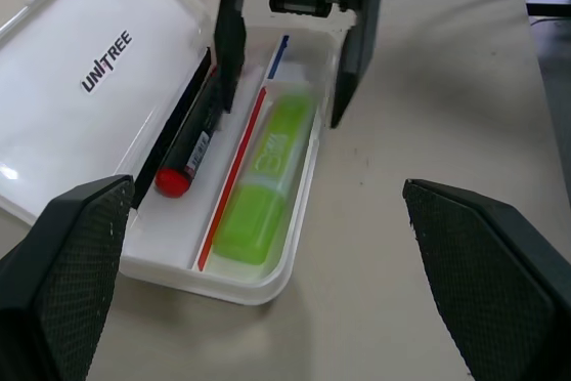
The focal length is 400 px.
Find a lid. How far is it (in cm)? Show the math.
Pixel: (62, 101)
Endpoints: (9, 21), (140, 167)
Span in the image = sqrt((140 - 9)**2 + (167 - 21)**2) = 196 px
Physical span ~ 9.4 cm
Depth = focal length * physical span / span in the image = 400 * 9.4 / 196 = 19.2 cm
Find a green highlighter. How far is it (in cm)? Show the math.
Pixel: (256, 206)
Endpoints: (247, 168), (291, 186)
Span in the image = sqrt((291 - 247)**2 + (186 - 168)**2) = 48 px
Physical span ~ 2.5 cm
Depth = focal length * physical span / span in the image = 400 * 2.5 / 48 = 20.8 cm
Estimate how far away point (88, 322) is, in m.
0.074
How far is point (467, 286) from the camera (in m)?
0.076
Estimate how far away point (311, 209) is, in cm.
20.5
